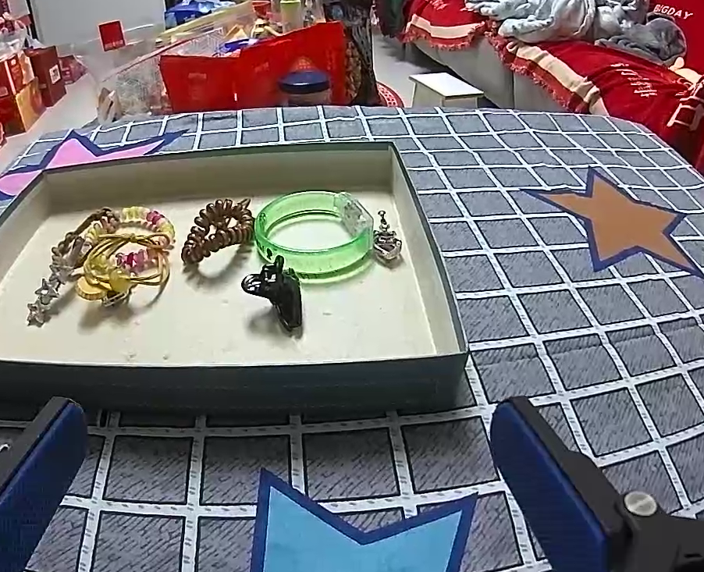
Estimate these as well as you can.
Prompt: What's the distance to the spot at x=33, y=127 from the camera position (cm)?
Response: 207.0 centimetres or so.

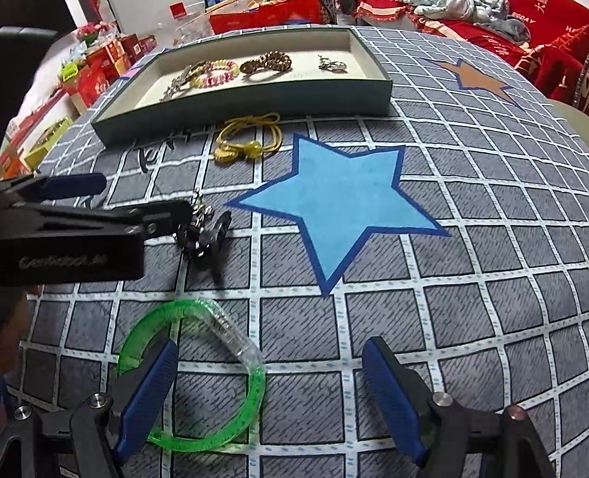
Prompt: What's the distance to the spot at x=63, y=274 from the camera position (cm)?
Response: 8.2 centimetres or so.

